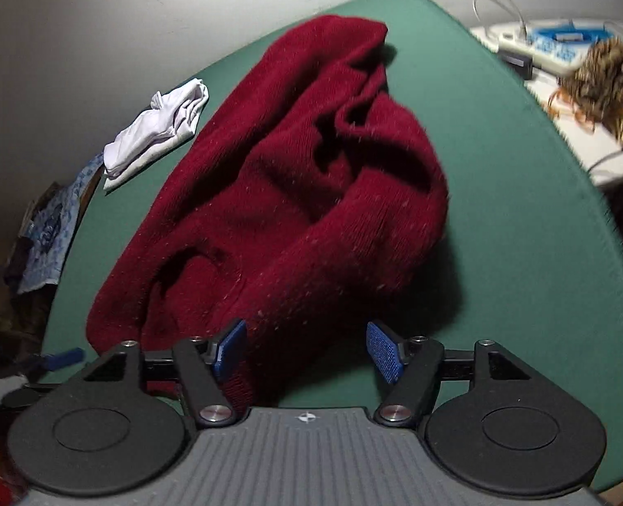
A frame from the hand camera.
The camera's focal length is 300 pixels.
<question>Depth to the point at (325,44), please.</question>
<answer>The depth is 297 millimeters.</answer>
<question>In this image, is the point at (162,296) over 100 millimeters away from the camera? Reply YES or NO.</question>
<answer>YES</answer>
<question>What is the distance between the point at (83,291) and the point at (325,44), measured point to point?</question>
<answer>486 millimeters</answer>
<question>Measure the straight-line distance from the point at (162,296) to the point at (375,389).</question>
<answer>Straight line: 184 millimeters.</answer>
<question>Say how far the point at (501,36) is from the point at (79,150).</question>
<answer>~1260 millimeters</answer>
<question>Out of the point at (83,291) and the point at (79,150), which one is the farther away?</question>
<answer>the point at (79,150)</answer>
